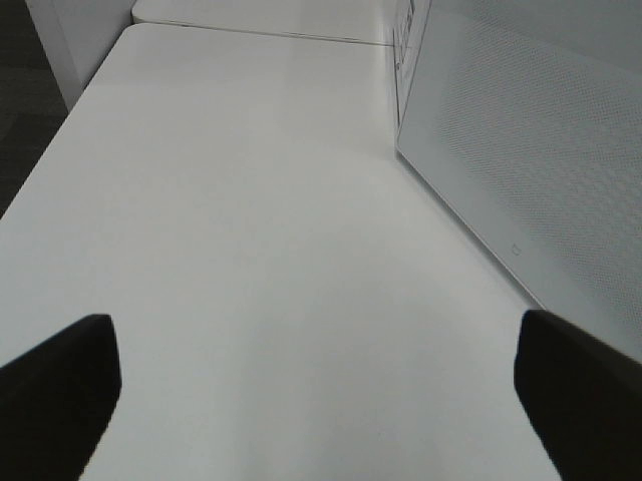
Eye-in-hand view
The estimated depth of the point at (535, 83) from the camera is 33 cm.
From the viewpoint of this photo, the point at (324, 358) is 35 cm away.
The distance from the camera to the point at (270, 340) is 36 cm.
